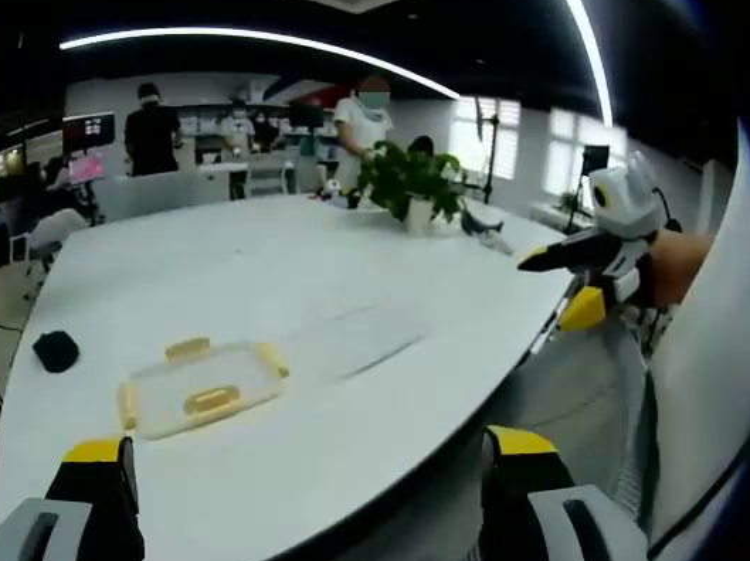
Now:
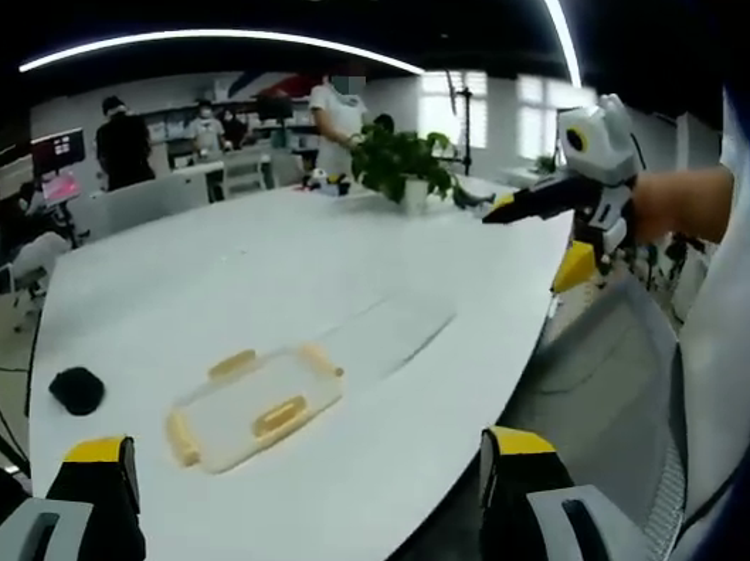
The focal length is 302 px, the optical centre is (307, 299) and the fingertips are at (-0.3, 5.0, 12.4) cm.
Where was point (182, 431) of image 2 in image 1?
[128, 399]
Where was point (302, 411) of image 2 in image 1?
[236, 400]
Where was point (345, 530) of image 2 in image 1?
[245, 515]
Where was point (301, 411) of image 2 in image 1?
[234, 399]
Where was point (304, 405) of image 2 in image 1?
[237, 395]
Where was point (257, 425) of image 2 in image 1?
[189, 404]
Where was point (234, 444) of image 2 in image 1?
[170, 418]
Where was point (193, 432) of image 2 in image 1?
[137, 401]
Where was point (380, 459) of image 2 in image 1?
[300, 459]
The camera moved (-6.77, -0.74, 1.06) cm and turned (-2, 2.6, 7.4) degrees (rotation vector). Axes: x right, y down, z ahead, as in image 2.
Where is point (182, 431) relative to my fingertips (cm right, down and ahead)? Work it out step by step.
Match in image 1: (128, 399)
Lens distortion: too large to triangulate
Depth ≈ 27.4 cm
Right of the camera ≈ -13.2 cm
Down from the camera ≈ 13.9 cm
Offset = (right, down, depth) − fingertips = (-13.2, 13.9, 27.4) − (-0.3, 5.0, 12.4) = (-12.9, 8.9, 15.0) cm
Would closing now pinch that exact spot? no
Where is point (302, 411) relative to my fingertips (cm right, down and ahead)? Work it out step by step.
Match in image 1: (236, 400)
Lens distortion: small
Without the rotation = (236, 400) rotated by (2, -2.6, -7.4) degrees = (235, 399)
Shift in x = 235 − 302 = -67 px
Pixels from centre = 235 − 307 = -72 px
Depth = (focal length × move right − pixels from centre × move ahead) ÷ shift = (302 × (-6.77) − (-72) × 1.06) ÷ (-67) = (-2044.54 − (-76.32)) ÷ (-67) = -1968.22 ÷ (-67) = 29.4 cm
Right of the camera ≈ -0.5 cm
Down from the camera ≈ 11.5 cm
Offset = (right, down, depth) − fingertips = (-0.5, 11.5, 29.4) − (-0.3, 5.0, 12.4) = (-0.2, 6.5, 17.0) cm
Would closing now pinch that exact spot? no
